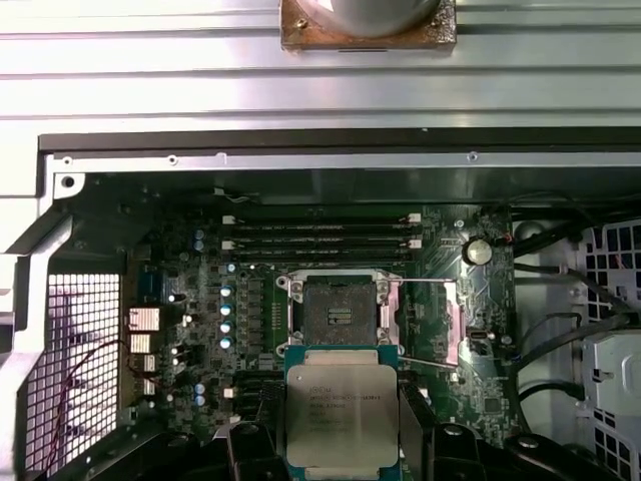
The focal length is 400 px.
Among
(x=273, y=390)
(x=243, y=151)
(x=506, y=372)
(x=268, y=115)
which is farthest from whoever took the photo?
(x=268, y=115)

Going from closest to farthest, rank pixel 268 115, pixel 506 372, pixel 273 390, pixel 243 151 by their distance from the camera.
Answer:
pixel 273 390, pixel 243 151, pixel 506 372, pixel 268 115

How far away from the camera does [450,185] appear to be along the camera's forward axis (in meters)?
0.270

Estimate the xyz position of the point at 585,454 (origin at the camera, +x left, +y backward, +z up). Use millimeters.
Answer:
(-217, -320, -171)

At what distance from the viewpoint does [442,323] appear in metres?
0.321

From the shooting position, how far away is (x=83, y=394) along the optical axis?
247 millimetres

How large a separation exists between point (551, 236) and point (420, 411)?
0.267 meters

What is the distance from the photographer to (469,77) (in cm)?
34.9

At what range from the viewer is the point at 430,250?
0.325m

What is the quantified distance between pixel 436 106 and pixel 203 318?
10.60 inches

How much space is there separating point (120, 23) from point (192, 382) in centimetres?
32.6

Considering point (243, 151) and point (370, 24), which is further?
point (370, 24)

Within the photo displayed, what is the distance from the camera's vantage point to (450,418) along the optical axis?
31.6cm

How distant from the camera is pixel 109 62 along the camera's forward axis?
357mm

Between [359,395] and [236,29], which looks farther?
[236,29]

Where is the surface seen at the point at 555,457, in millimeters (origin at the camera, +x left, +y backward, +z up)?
(-60, -99, -53)

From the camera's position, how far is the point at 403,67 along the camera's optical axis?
1.154 ft

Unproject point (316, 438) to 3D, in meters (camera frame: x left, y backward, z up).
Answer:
(0.001, -0.151, -0.074)

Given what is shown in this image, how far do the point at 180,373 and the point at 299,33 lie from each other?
12.09 inches

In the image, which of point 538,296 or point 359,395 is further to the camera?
point 538,296

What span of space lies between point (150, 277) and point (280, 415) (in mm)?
228

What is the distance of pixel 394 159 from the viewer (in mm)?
180

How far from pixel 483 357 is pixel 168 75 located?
0.363 m
